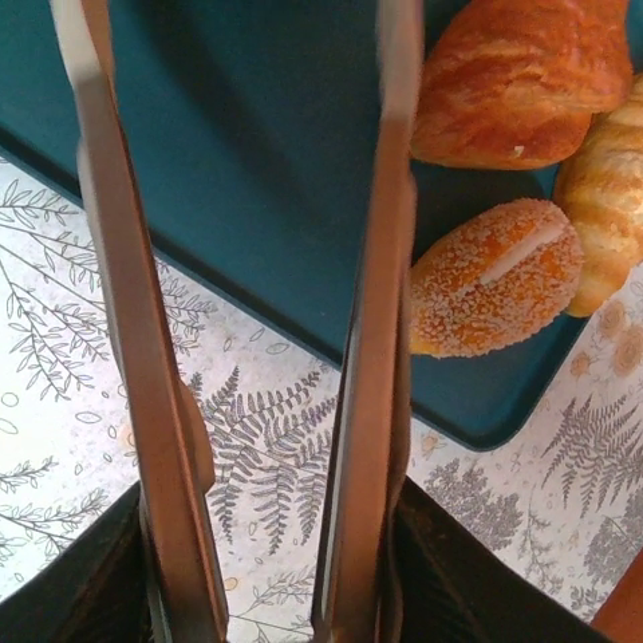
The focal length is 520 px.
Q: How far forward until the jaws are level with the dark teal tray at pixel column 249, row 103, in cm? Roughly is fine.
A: 15cm along the approach axis.
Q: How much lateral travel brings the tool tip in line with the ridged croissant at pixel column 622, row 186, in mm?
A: About 183mm right.
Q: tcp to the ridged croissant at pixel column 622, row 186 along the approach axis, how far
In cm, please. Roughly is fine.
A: 20cm.
